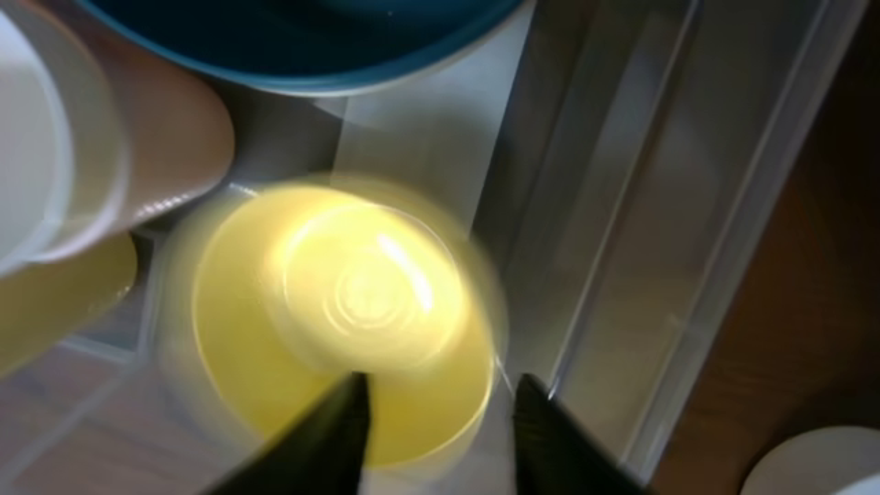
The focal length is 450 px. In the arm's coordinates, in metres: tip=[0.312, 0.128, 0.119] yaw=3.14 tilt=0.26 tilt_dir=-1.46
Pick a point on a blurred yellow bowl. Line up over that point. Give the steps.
Blurred yellow bowl: at (344, 303)
Going straight down, the gripper lands at: (444, 285)
Error right in the image ~ -0.044 m
Error up in the image ~ -0.008 m
Image right, in the arm's axes = (cos(yaw), sin(yaw)) = (cos(3.14), sin(3.14)) = (-1.000, 0.002)
Image up, in the arm's axes = (-sin(yaw), cos(yaw)) = (-0.002, -1.000)
Move = error right * image right + error up * image up = -0.044 * (-1.000, 0.002) + (-0.008) * (-0.002, -1.000) = (0.044, 0.008) m
Goal = tip + move = (0.312, 0.128) + (0.044, 0.008) = (0.356, 0.136) m
Distance to move = sqrt(0.044**2 + 0.008**2) = 0.045 m
Lined up to begin with (within 0.02 m)? 0.045 >= 0.02, so no
